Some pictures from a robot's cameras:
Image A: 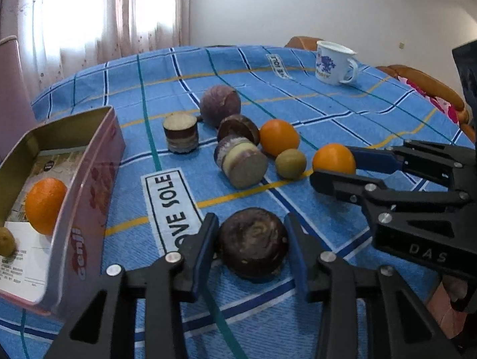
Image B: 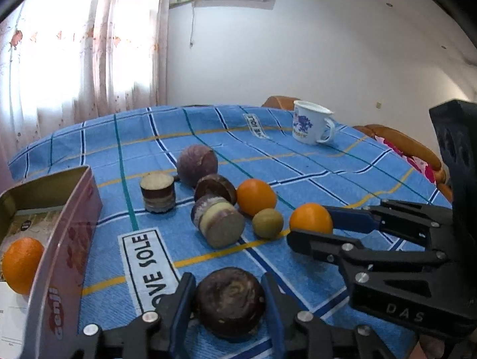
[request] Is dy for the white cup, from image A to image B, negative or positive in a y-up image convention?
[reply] Negative.
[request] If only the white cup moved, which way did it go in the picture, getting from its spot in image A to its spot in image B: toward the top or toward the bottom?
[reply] Toward the bottom.
